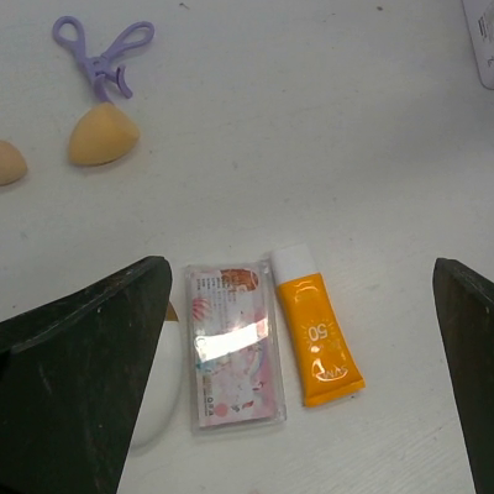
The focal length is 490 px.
<question>If a plate must go to the right of both the orange tube and the pink packet at [231, 345] in the image, which one must it go beside, the pink packet at [231, 345] or the orange tube?</question>
<answer>the orange tube</answer>
<question>If a visual-servo error is the pink packet at [231, 345]'s pixel position minus the orange tube's, does the x part of that error point left or right?</question>
<answer>left</answer>
